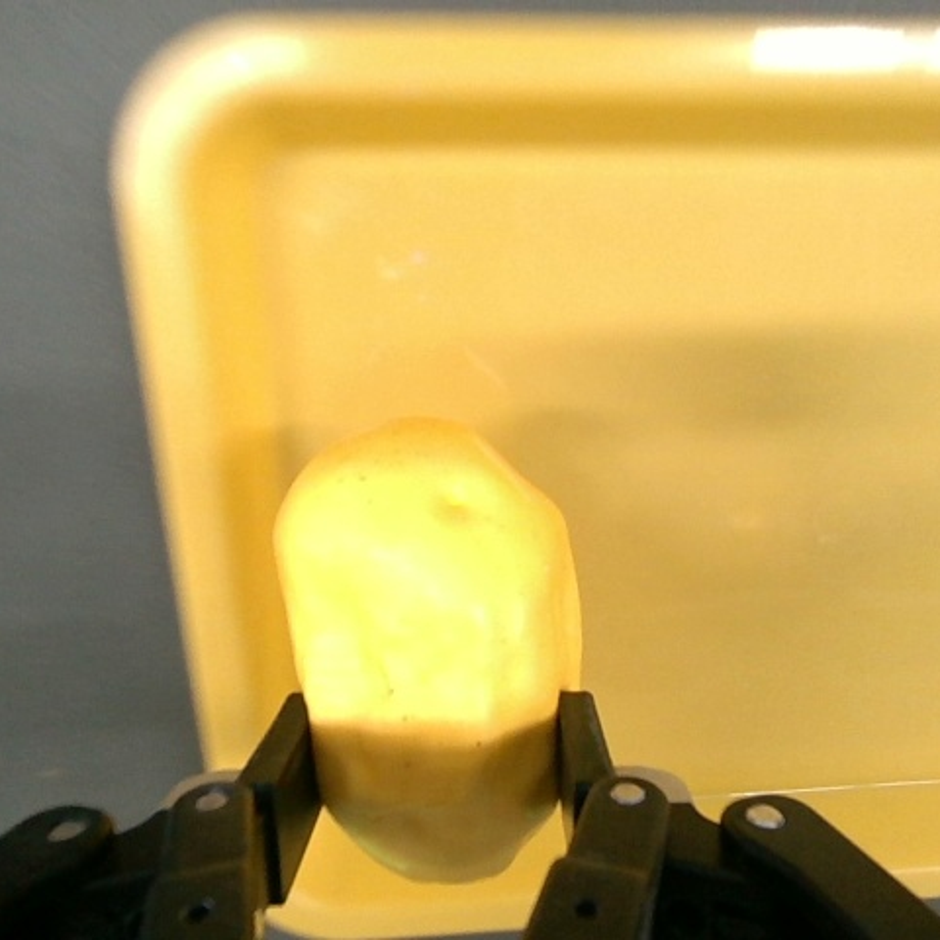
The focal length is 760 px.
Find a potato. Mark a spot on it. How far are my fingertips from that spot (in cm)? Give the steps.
Where the fingertips would meet: at (442, 765), depth ≈ 16.4 cm
Potato: at (429, 647), depth ≈ 13.4 cm
Ahead = object depth - fingertip depth = 13.4 - 16.4 = -3.0 cm
Right of the fingertips ≈ 0.0 cm
Down from the fingertips ≈ -3.2 cm
Straight-line distance = √(ahead² + right² + down²) = √((-3.0)² + 0.0² + (-3.2)²) = 4.4 cm
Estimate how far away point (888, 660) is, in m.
0.26
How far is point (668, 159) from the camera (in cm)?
20.2
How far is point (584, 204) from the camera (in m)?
0.20
